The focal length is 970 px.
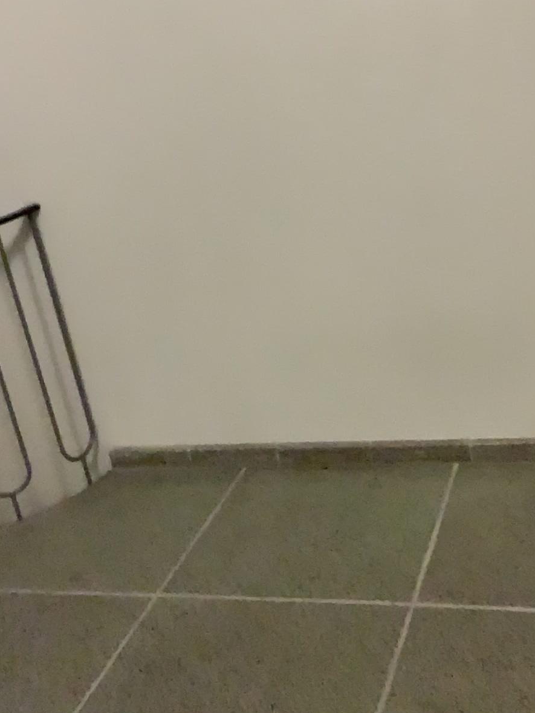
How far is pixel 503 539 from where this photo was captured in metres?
2.44

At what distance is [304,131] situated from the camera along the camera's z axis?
103 inches

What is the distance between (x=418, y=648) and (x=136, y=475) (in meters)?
1.32

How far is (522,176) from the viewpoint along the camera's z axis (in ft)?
8.01

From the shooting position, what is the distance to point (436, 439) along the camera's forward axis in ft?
9.36

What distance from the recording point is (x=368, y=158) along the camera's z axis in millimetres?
2573

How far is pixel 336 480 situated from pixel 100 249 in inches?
39.4

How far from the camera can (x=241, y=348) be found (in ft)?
9.74

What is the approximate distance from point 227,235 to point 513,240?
82 cm

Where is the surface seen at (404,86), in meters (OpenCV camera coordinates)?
(0.35, -0.70, 2.45)

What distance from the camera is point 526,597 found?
223cm

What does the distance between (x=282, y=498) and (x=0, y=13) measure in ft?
5.32

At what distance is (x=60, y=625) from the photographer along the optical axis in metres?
2.53

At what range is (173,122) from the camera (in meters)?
2.73

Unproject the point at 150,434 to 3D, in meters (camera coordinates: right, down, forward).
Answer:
(-0.38, 0.25, 3.22)

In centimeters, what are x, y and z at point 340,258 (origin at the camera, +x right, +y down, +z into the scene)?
(21, -28, 273)
